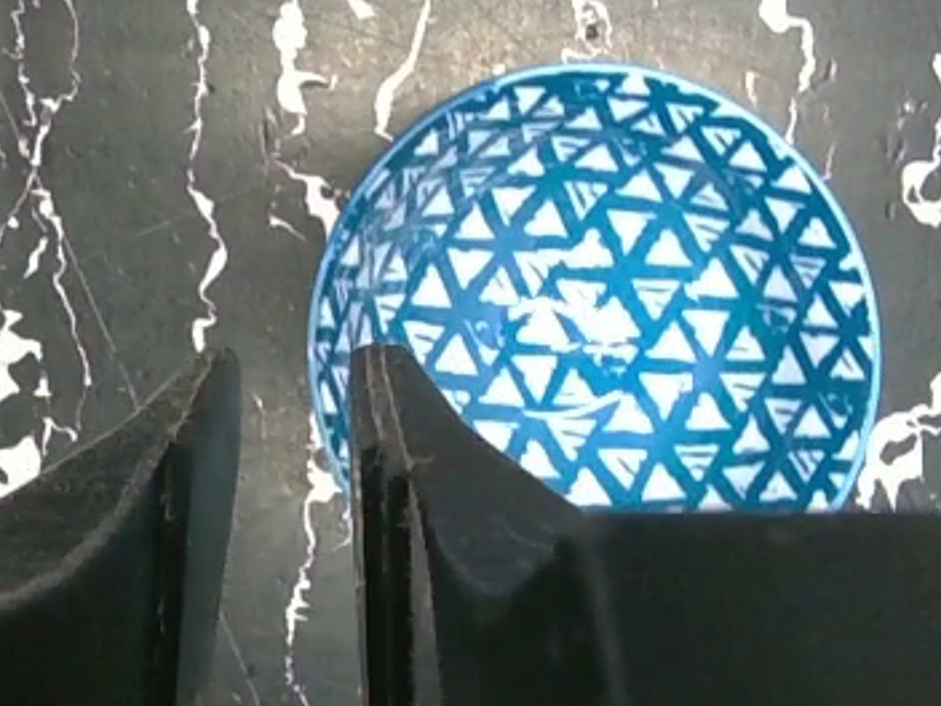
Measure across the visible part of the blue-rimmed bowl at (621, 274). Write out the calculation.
Actual size: about 11.2 cm
Opposite edges: (316, 287), (870, 287)
Size in pixels = 870 - 316 = 554 px
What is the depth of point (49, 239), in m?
0.291
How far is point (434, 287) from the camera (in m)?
0.253
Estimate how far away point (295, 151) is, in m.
0.284
